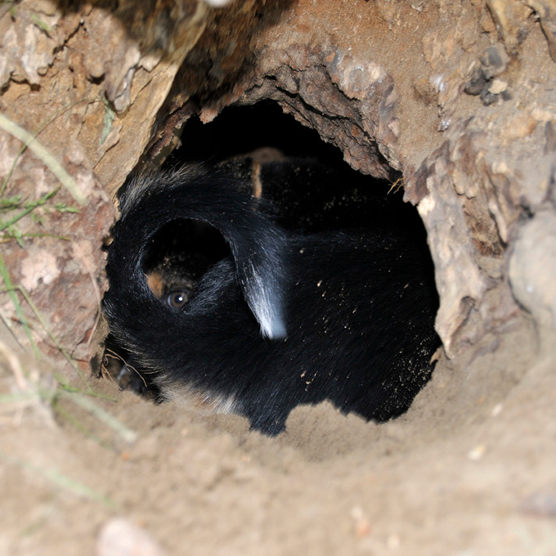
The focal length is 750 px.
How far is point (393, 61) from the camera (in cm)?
53.4
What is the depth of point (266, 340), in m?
0.552
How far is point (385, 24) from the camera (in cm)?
53.9
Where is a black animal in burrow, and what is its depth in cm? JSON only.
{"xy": [271, 293], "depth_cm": 54.7}
